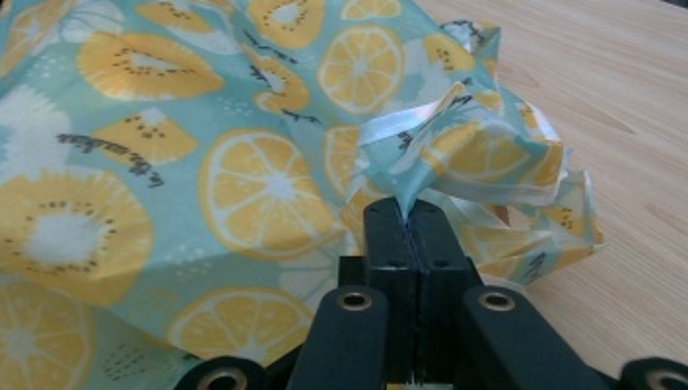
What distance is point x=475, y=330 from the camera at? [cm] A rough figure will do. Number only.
6
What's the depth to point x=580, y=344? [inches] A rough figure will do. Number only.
7
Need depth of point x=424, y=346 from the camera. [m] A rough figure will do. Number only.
0.08
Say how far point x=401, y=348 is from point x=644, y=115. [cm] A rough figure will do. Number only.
29
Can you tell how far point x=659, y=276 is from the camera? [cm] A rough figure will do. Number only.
20
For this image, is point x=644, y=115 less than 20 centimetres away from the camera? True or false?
False.
